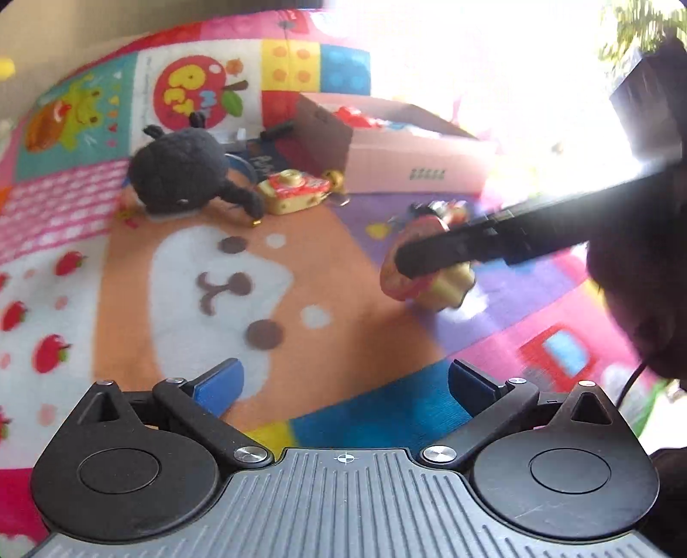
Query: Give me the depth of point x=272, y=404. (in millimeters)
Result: 145 mm
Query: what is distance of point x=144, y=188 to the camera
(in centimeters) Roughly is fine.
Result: 22 cm
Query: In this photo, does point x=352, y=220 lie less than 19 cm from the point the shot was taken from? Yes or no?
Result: No
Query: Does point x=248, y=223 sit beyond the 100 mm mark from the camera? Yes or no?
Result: Yes
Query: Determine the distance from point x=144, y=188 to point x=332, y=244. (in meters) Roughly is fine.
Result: 0.16 m
